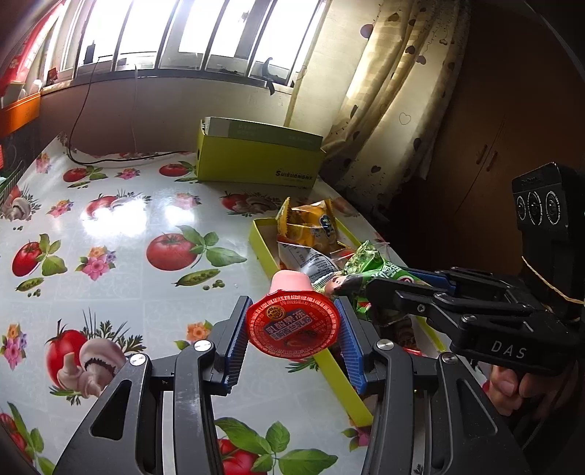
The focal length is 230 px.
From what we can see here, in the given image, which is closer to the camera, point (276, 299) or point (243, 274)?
point (276, 299)

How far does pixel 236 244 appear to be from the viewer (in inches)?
12.04

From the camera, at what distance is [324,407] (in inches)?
6.74

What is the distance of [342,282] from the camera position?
15.3 centimetres

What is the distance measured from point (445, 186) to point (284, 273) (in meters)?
1.012

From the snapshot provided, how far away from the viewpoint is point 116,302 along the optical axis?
17.9 centimetres

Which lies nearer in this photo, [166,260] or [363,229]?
[166,260]

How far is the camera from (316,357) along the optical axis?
206mm

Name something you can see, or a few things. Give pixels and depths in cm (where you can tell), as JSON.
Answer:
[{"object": "yellow-green tray", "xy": [262, 246], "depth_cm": 27.5}, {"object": "pink jelly cup", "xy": [291, 323], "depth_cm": 10.2}, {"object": "black cable", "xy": [105, 160]}]

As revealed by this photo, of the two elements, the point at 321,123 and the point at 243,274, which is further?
the point at 321,123

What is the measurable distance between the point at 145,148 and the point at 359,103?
2.299ft

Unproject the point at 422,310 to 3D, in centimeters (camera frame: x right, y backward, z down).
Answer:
(7.6, -10.9, 3.7)

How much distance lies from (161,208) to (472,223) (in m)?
1.050

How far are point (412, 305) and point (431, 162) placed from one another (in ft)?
3.380

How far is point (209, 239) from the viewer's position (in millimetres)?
297

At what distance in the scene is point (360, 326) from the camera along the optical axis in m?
0.091

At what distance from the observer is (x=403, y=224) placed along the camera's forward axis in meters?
1.014

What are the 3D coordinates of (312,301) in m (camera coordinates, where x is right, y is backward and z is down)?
(0.010, -0.100, 0.025)
